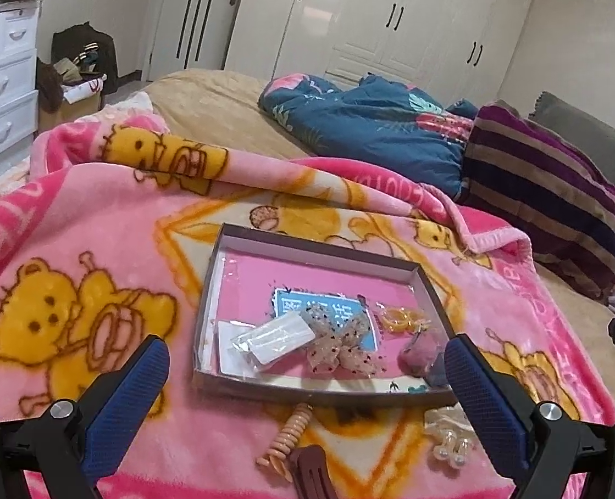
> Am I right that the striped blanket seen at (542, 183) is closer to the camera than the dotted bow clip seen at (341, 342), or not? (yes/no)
No
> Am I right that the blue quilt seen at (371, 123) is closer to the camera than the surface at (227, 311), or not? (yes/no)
No
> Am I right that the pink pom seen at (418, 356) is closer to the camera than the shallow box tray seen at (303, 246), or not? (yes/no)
Yes
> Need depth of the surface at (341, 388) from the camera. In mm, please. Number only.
329
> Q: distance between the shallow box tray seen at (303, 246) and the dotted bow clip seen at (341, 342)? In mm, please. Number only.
162
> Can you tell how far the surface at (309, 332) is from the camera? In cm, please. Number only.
34.4
